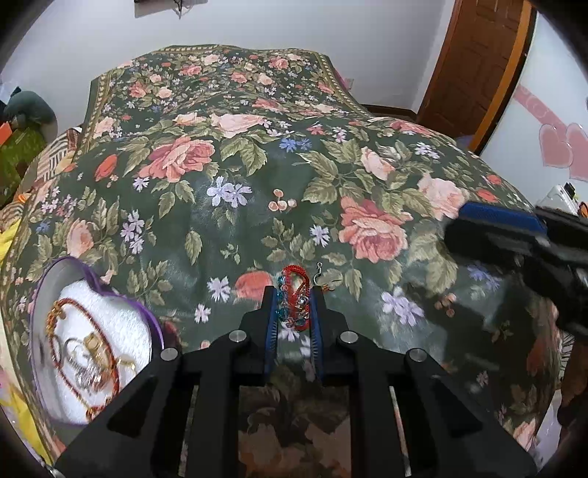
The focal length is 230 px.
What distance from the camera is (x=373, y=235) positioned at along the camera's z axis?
0.519ft

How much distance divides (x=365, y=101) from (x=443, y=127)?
0.733 meters

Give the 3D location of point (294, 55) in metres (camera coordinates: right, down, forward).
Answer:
(-0.001, -0.592, 0.562)

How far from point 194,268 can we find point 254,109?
21.3 cm

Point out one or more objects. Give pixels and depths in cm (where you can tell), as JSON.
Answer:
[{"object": "floral bed cover", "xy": [235, 221], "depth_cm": 14.1}, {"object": "purple heart-shaped box", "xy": [158, 327], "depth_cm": 8.6}, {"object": "wooden door", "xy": [477, 59]}, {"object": "small hooked earring", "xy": [319, 274], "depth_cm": 14.1}, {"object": "red beaded necklace", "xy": [110, 350]}]

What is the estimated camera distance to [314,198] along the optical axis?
16.0cm

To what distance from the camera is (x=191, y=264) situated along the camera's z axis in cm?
12.8

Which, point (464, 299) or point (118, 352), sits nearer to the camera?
point (118, 352)

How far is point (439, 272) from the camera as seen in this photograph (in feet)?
0.423

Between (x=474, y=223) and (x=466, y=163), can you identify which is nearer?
(x=474, y=223)

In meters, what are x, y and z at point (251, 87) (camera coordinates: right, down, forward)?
(-0.108, -0.364, 0.458)

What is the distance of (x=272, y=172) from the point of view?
6.24 inches

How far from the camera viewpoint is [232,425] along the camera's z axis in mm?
44

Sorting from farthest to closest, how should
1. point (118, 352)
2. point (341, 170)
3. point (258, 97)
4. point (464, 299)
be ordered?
1. point (258, 97)
2. point (341, 170)
3. point (464, 299)
4. point (118, 352)

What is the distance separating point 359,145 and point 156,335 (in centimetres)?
20.8

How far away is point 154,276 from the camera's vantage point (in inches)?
4.77

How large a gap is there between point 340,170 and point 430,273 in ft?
0.344

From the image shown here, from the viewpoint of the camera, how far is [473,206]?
0.315 ft
